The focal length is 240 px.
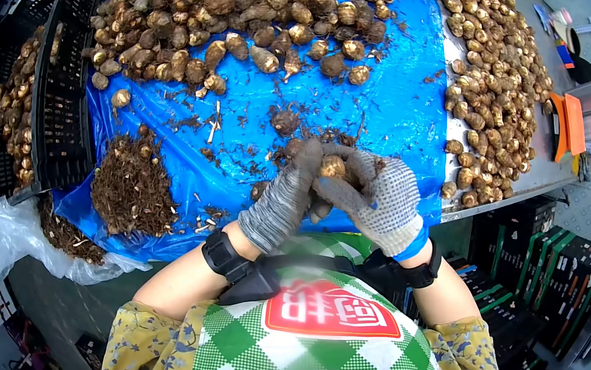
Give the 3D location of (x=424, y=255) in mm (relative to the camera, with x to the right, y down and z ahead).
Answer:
(145, 78, 227)

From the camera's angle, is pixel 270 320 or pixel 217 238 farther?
pixel 217 238

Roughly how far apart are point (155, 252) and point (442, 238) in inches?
66.74

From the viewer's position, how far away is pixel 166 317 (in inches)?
8.22

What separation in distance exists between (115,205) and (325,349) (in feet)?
1.40

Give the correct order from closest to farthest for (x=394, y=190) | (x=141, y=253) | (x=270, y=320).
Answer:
1. (x=270, y=320)
2. (x=394, y=190)
3. (x=141, y=253)

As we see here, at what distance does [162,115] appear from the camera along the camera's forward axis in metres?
0.41

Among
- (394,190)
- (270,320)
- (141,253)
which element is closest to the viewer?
(270,320)

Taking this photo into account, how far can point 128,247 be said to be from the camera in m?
0.42

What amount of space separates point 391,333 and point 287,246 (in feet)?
0.66

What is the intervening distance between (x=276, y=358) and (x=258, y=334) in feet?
0.09

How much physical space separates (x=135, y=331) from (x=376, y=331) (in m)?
0.24

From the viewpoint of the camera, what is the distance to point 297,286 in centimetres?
23.0

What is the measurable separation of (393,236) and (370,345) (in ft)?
0.37

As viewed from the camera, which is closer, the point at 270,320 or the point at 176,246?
the point at 270,320

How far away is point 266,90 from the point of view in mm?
424

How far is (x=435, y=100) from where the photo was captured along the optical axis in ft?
1.46

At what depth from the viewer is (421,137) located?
0.46m

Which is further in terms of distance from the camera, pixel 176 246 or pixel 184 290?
pixel 176 246

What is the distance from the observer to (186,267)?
0.23m

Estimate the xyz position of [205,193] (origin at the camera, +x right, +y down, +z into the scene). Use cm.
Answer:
(-17.8, 1.6, 44.2)

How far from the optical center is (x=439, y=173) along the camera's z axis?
0.46m

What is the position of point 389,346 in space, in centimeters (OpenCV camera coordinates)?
(8.0, 13.6, 15.3)
